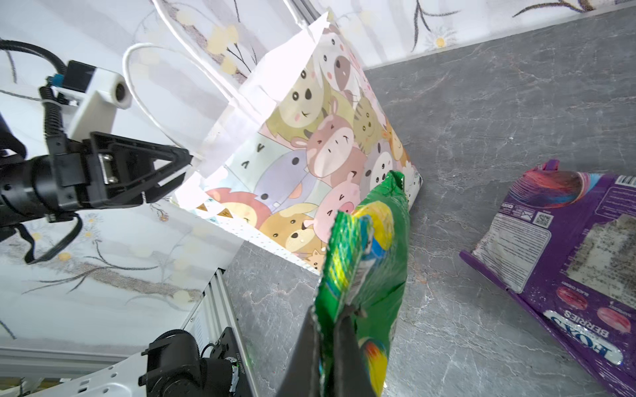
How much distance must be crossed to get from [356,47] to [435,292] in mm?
650

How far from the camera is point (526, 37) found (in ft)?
1.186

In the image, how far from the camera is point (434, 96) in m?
0.434

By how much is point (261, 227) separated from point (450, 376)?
9.46 inches

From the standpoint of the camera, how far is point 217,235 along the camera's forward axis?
665 mm

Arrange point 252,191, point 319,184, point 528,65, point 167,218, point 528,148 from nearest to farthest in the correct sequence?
point 252,191, point 319,184, point 528,148, point 528,65, point 167,218

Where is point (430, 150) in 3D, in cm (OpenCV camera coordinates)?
(17.5, -6.4, 38.0)

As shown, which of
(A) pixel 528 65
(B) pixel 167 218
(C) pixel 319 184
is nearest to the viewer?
(C) pixel 319 184

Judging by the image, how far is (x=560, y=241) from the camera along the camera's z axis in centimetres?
19.5

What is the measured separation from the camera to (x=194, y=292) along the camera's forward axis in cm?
66.5

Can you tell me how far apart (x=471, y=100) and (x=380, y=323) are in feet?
1.299

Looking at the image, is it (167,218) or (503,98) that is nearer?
(503,98)

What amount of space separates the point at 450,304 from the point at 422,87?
1.271 feet

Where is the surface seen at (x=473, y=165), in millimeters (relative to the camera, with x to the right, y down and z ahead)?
(208, -34, 319)

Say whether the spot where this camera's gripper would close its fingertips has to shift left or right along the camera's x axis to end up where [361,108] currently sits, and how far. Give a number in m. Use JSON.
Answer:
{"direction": "right", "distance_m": 0.037}

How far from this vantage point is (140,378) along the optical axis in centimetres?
31.4

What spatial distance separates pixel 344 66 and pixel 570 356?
0.305 metres

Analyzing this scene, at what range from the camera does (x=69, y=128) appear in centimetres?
22.0

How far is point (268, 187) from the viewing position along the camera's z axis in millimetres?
181

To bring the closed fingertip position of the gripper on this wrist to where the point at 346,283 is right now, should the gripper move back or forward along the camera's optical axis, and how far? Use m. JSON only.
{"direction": "back", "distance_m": 0.021}

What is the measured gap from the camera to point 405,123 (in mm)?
449

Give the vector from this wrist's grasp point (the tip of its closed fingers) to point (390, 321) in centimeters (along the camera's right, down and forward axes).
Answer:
(3.2, 1.0, 1.6)

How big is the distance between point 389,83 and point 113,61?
0.607m

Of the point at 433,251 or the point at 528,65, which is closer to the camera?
the point at 433,251

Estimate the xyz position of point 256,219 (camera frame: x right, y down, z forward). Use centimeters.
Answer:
(-6.0, 2.3, 19.1)

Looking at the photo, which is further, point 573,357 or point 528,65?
point 528,65

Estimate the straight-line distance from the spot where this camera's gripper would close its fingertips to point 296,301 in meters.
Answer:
0.356
